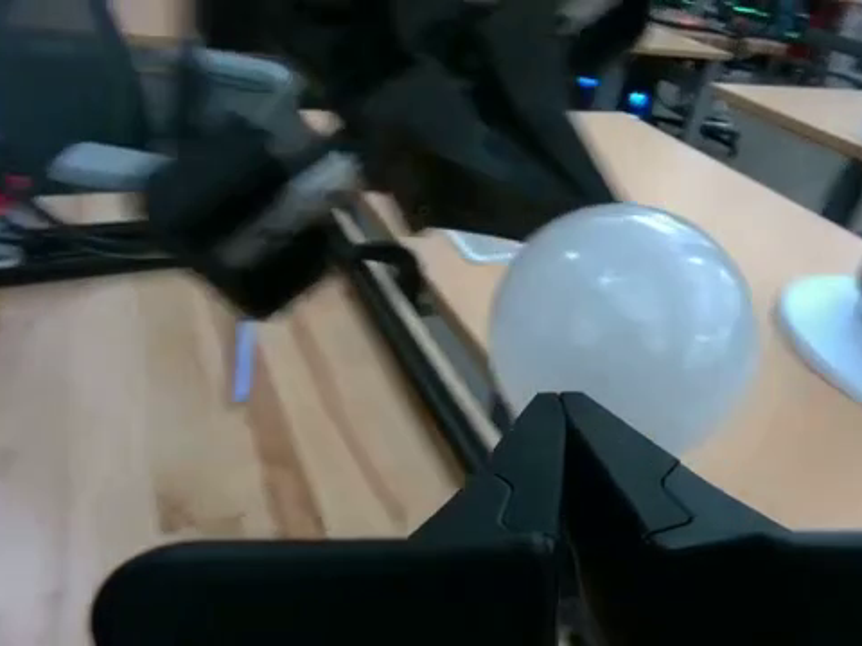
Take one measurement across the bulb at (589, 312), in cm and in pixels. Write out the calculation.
Physical span ≈ 6.4 cm
Opposite edges: (498, 289), (757, 355)
Span in the image = √((757 - 498)² + (355 - 289)²) = 267 px
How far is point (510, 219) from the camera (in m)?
0.182
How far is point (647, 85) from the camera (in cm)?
285.5
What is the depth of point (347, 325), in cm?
55.2
